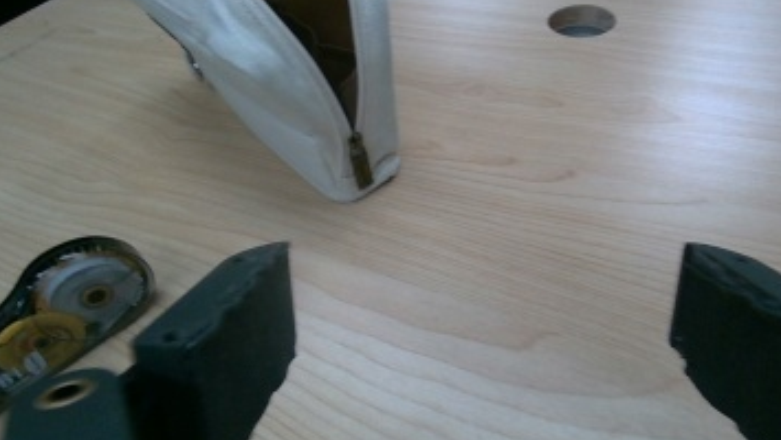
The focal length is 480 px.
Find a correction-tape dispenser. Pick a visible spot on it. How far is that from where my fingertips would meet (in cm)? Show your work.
Where the fingertips would meet: at (480, 274), depth ≈ 11.2 cm
Correction-tape dispenser: at (53, 309), depth ≈ 19.8 cm
Forward = object depth - fingertip depth = 19.8 - 11.2 = 8.6 cm
Right of the fingertips ≈ -17.1 cm
Down from the fingertips ≈ 2.1 cm
Total distance = √(forward² + right² + down²) = √(8.6² + (-17.1)² + 2.1²) = 19.3 cm
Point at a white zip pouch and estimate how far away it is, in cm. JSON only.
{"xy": [298, 73], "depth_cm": 21.0}
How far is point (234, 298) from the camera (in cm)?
7.6
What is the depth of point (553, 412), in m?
0.18
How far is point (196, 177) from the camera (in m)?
0.29
